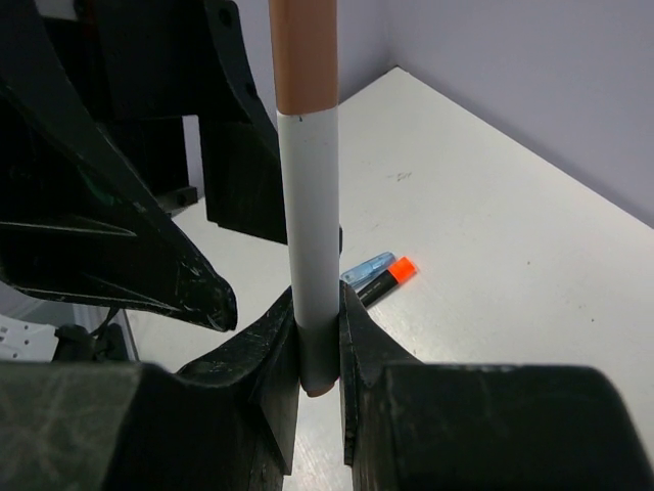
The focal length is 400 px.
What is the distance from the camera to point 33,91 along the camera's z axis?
0.341 ft

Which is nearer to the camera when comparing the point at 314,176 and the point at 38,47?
the point at 314,176

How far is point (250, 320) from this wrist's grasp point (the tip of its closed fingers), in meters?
0.496

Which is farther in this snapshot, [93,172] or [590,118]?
[590,118]

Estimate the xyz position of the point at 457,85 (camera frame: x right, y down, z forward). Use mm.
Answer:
(218, -280, 709)

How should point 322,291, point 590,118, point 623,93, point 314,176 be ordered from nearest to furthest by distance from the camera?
point 314,176 < point 322,291 < point 623,93 < point 590,118

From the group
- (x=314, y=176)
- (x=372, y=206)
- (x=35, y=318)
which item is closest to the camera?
(x=314, y=176)

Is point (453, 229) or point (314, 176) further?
point (453, 229)

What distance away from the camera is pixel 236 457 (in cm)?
6.1

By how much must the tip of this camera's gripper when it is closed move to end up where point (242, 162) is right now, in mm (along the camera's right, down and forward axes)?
(-34, -53, 23)

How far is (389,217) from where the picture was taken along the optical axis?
64.2cm

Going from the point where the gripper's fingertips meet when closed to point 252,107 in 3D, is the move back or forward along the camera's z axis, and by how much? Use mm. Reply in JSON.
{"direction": "forward", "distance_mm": 21}

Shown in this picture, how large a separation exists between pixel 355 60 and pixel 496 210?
17.80 inches

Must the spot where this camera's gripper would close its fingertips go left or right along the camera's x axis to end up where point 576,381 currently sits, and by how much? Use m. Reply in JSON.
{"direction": "right", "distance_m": 0.026}

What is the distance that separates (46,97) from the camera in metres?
0.107

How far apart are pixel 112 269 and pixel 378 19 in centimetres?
82.5

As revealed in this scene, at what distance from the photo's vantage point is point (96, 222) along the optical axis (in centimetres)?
12.2

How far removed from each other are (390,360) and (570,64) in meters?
0.545

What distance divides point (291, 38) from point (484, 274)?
0.531 meters

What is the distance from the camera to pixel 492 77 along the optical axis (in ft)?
2.028

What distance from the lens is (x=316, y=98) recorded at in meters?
0.073

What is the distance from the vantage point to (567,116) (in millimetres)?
534

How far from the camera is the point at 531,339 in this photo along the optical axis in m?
0.487

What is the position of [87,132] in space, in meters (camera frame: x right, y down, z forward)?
(-0.070, -0.031, 0.112)

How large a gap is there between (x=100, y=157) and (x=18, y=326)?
488 mm

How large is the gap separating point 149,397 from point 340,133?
0.777m

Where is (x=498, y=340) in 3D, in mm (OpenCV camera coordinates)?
(204, 120, 498)
